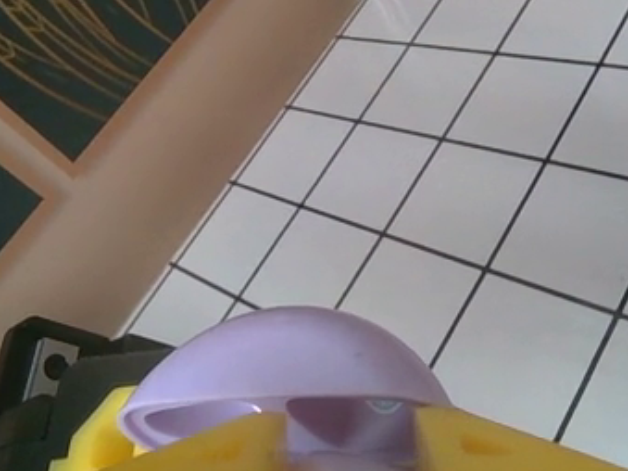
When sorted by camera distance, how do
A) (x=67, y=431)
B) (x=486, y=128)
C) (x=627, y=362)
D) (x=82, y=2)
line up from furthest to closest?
(x=82, y=2), (x=486, y=128), (x=627, y=362), (x=67, y=431)

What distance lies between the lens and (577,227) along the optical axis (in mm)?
512

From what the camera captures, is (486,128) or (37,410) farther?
(486,128)

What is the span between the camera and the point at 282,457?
8.9cm

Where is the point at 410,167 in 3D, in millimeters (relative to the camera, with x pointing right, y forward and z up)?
(83, 623, 58)

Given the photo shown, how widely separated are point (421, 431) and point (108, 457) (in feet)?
0.22

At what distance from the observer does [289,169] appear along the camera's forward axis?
704mm

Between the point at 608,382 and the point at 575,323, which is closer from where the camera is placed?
the point at 608,382

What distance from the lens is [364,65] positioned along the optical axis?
73.5 centimetres

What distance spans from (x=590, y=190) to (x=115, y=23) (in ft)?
1.49

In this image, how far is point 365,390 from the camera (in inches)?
3.72

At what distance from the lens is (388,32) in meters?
0.75

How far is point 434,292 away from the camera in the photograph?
0.54m

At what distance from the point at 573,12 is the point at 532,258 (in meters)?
0.25

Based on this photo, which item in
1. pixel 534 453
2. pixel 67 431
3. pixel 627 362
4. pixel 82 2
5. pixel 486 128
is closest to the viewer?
pixel 534 453

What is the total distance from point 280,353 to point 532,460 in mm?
35

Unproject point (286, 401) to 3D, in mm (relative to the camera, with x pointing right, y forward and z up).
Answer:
(-3, 95, -21)

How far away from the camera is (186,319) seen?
2.172 ft

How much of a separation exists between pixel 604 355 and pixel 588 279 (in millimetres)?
55

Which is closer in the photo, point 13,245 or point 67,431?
point 67,431

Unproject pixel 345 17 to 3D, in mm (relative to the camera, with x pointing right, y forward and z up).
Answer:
(35, 799, 242)

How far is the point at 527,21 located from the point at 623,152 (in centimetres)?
18.7

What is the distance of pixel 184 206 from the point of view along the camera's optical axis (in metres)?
0.76
